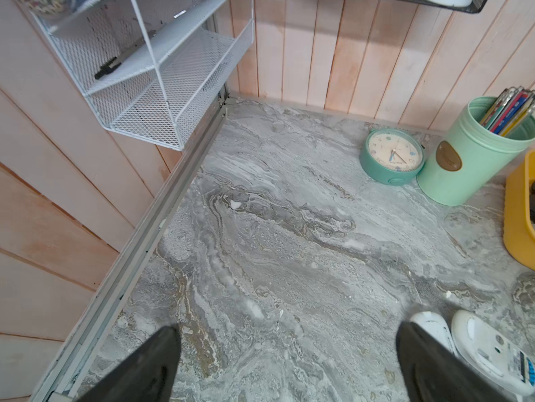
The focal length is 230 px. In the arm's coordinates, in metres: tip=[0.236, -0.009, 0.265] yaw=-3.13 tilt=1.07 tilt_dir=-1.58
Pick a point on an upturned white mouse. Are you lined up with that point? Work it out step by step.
Upturned white mouse: pixel (494, 350)
Going straight down, the gripper lands at: (280, 357)
Offset right in the image ≈ 0.277 m
Offset up in the image ≈ 0.007 m
Image right, in the arm's axes = (cos(yaw), sin(yaw)) = (cos(-3.13), sin(-3.13)) = (-1.000, -0.012)
Image up, in the arm's axes = (-sin(yaw), cos(yaw)) = (0.012, -1.000)
Move = offset right · image right + offset up · image up = 0.277 · (-1.000, -0.012) + 0.007 · (0.012, -1.000) = (-0.277, -0.010) m
New position = tip + move = (0.236, -0.009) + (-0.277, -0.010) = (-0.041, -0.019) m
Distance to move = √((-0.277)² + (-0.010)²) = 0.277 m
Lined up (within 0.02 m)? 0.277 ≥ 0.02, so no
